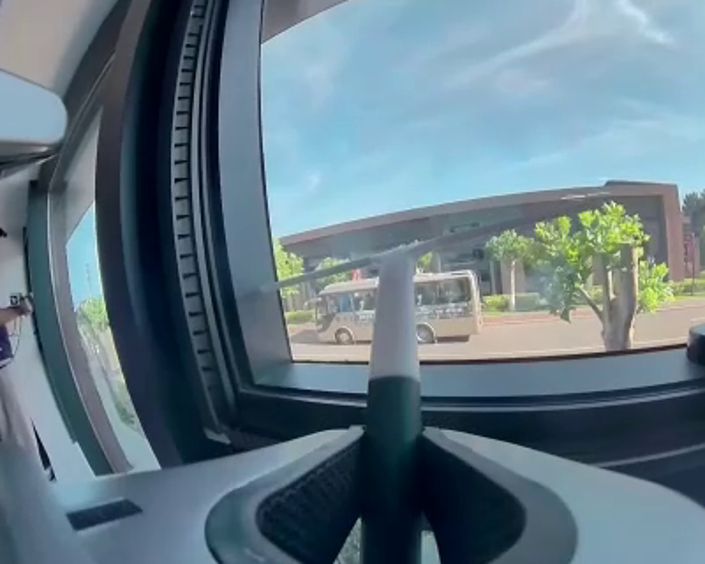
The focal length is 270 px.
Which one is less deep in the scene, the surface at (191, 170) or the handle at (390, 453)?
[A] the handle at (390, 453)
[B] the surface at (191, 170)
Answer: [A] the handle at (390, 453)
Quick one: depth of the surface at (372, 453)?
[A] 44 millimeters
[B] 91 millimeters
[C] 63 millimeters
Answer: [B] 91 millimeters
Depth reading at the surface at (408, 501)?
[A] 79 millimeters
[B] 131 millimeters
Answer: [A] 79 millimeters
